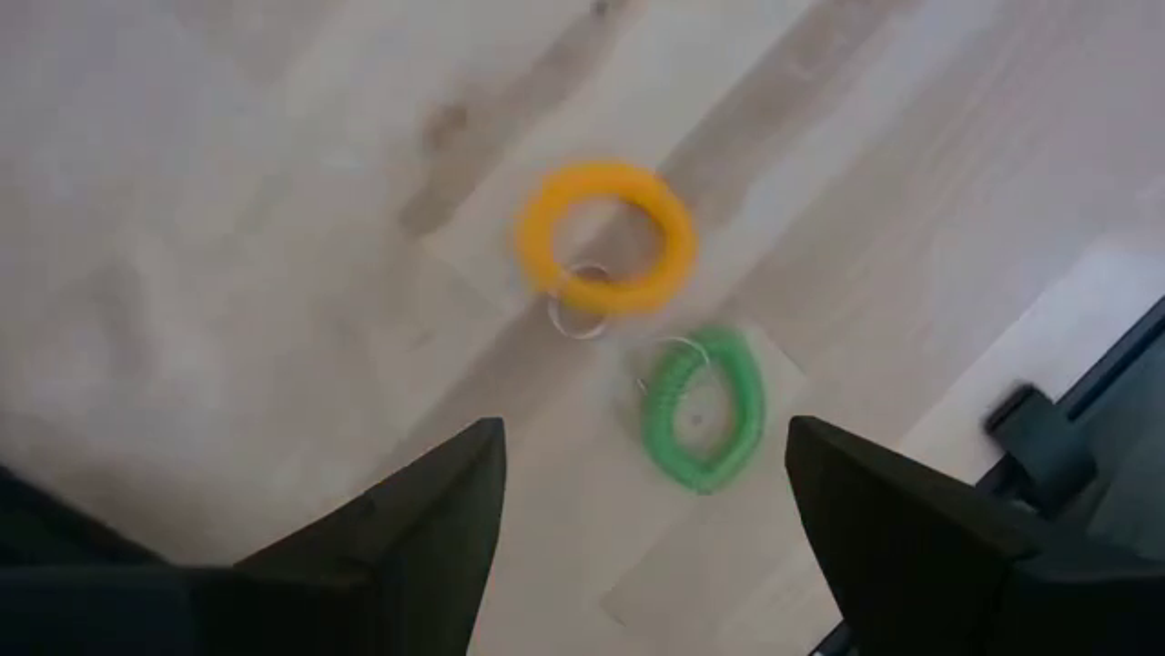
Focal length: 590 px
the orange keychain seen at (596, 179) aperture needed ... 55 mm
